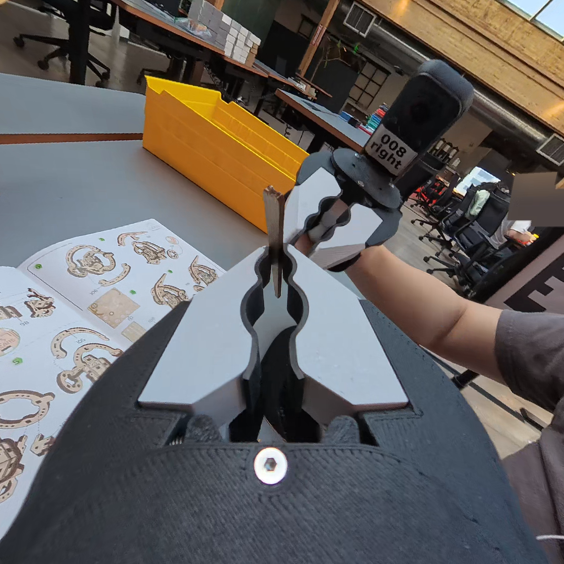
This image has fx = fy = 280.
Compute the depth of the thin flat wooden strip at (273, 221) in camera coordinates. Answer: About 0.112 m
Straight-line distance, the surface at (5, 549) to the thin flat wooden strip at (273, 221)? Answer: About 0.103 m
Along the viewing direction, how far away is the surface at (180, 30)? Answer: About 1.890 m
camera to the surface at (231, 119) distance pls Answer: About 0.564 m
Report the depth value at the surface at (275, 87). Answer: About 4.130 m
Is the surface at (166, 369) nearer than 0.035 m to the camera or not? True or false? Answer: False
